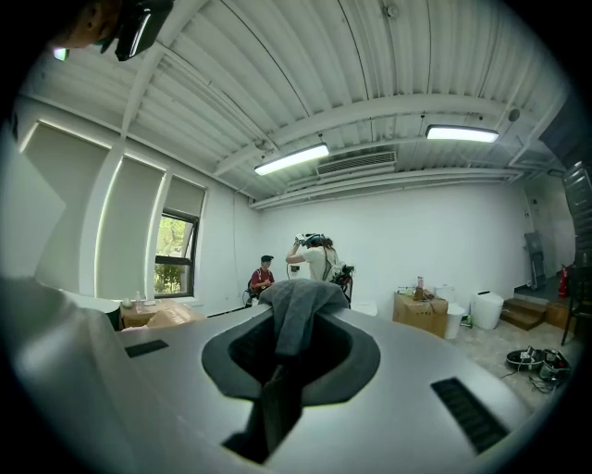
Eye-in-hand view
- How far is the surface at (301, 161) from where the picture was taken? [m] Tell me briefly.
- It's roughly 1.81 meters from the lens.
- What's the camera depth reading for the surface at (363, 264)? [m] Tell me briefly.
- About 2.34 meters from the camera.
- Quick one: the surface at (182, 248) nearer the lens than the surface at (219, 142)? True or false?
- False.
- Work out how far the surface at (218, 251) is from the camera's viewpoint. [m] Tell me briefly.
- 2.53 meters or so.
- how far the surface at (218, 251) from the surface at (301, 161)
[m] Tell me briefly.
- It's about 2.20 meters.
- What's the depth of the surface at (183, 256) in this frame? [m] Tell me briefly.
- Estimated at 2.16 meters.
